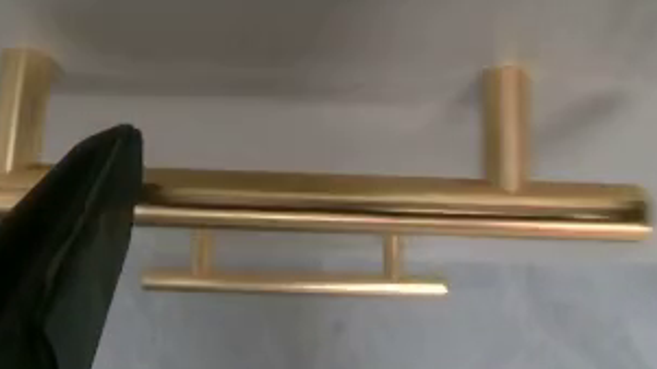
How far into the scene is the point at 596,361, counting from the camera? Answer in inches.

19.3 inches

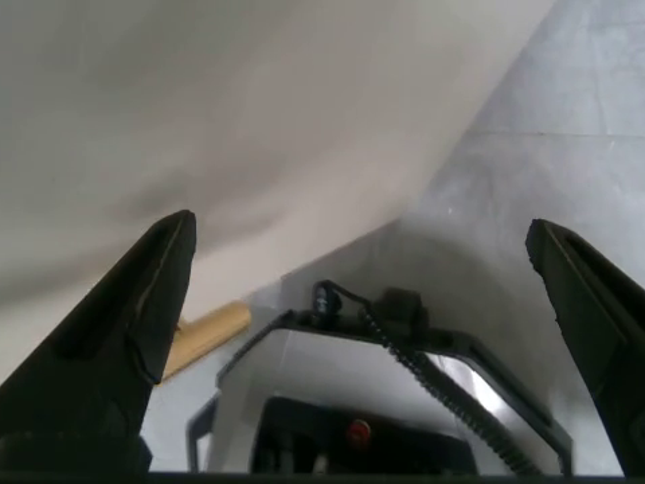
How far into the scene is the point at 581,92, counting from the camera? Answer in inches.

22.2 inches

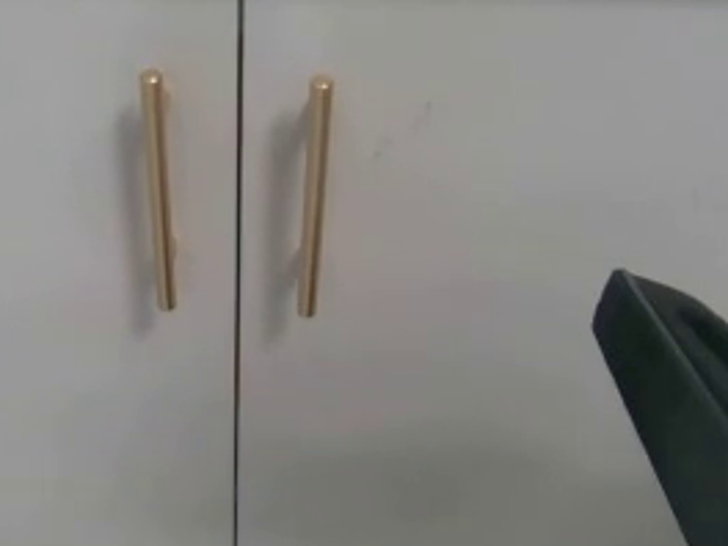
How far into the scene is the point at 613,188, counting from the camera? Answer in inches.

17.1 inches

